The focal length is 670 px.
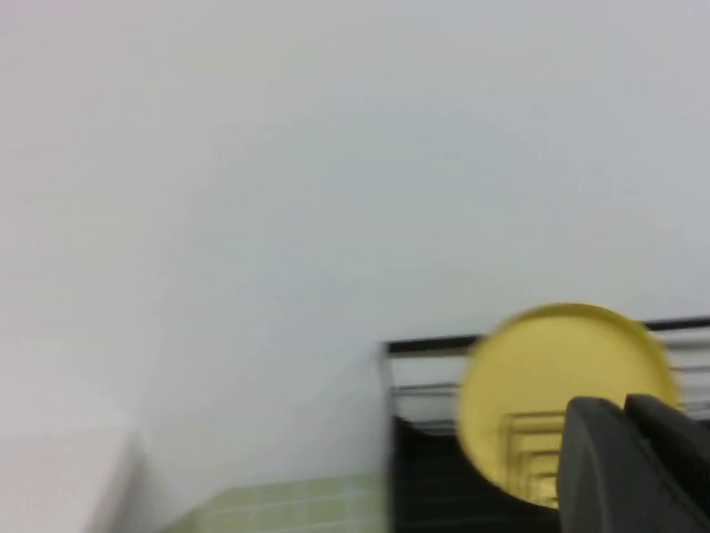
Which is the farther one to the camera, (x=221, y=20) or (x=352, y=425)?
(x=352, y=425)

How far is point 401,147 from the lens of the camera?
0.650m

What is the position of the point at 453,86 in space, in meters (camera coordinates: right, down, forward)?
(0.096, -0.179, 0.634)

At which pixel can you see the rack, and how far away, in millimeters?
(427,468), 726 millimeters

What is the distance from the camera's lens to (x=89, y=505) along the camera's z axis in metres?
0.626

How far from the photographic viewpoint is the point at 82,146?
2.083 ft

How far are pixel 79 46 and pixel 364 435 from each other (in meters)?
0.486

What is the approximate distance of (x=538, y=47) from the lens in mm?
627

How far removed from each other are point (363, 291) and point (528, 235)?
17.8 centimetres

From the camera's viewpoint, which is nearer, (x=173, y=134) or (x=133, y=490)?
(x=173, y=134)

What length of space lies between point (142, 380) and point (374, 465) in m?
0.273

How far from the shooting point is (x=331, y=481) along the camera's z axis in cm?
75.4

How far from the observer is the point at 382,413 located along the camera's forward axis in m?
0.744

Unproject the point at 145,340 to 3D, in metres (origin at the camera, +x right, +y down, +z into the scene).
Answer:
(-0.214, 0.067, 0.700)

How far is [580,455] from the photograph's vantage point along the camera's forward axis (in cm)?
10.1

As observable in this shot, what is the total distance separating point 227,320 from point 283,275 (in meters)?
0.076

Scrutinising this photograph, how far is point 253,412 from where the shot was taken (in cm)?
73.6
